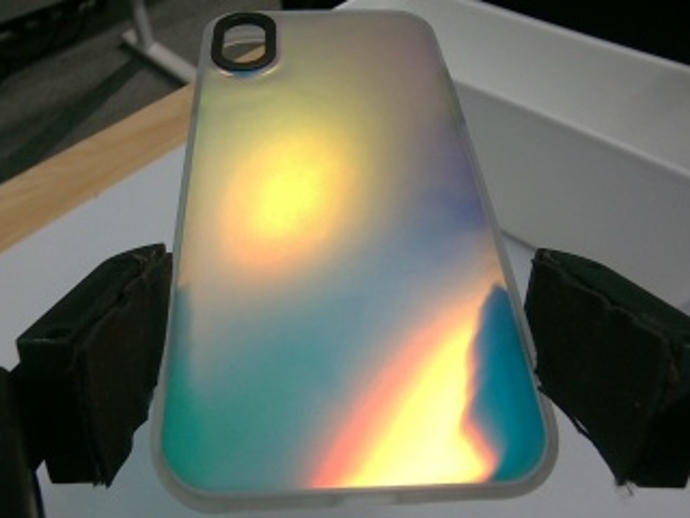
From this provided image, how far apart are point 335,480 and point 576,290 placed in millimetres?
49

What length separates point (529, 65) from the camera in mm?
331

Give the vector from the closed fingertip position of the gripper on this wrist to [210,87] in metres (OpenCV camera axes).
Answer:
(-0.035, -0.053, 0.007)

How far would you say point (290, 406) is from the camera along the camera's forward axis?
7.8 centimetres

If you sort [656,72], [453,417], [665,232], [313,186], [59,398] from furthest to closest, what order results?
[656,72] > [665,232] > [313,186] > [453,417] > [59,398]

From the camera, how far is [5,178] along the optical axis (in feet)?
4.097

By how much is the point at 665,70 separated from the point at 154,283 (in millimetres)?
324

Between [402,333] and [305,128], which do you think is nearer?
[402,333]

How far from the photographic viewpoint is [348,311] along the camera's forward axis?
0.288 feet

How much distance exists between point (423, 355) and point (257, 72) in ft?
0.284

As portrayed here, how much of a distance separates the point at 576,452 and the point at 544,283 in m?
0.195

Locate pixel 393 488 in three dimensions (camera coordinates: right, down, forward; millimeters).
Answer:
(8, 37, 76)

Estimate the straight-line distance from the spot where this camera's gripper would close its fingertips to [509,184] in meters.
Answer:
0.211

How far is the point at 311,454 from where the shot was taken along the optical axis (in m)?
0.075

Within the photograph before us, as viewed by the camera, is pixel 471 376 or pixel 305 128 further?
pixel 305 128

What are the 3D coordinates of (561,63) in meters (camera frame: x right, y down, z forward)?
(0.141, -0.128, 0.318)

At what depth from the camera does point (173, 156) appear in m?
0.363

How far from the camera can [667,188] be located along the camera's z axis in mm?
235

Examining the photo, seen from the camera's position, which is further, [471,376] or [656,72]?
[656,72]

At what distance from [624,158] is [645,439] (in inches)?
8.23

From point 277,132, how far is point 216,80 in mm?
28

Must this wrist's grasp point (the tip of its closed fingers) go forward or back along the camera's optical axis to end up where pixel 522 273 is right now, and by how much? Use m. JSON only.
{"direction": "forward", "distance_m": 0.192}

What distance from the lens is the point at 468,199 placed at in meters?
0.103

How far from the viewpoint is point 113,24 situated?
5.853 ft

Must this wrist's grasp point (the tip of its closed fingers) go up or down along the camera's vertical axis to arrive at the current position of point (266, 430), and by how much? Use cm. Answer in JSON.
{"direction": "down", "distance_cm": 2.1}

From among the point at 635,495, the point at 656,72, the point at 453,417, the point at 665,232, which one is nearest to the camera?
the point at 453,417

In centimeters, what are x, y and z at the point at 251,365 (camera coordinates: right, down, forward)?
(-1.7, 1.9, 8.1)
